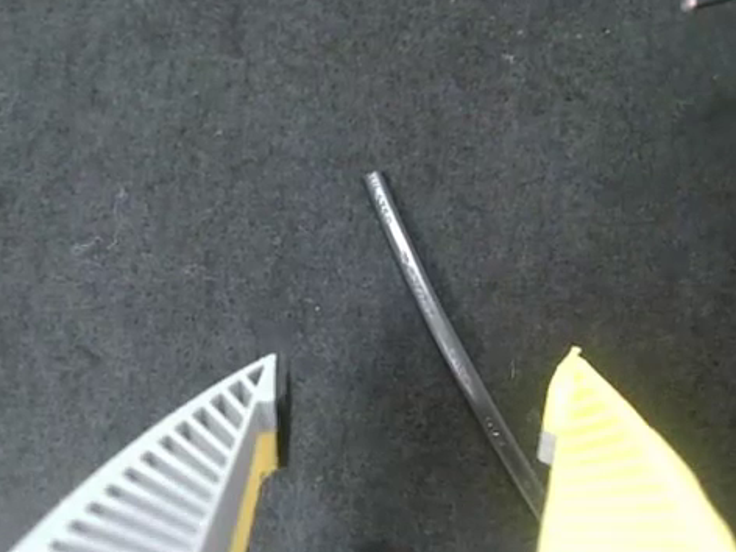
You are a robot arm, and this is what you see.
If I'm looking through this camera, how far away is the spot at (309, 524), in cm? 15.6 centimeters
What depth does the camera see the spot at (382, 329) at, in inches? 6.4 inches
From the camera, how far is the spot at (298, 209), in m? 0.165 meters
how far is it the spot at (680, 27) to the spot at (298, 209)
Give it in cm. 10.0 centimeters
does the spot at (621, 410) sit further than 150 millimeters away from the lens no
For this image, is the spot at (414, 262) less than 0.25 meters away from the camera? yes
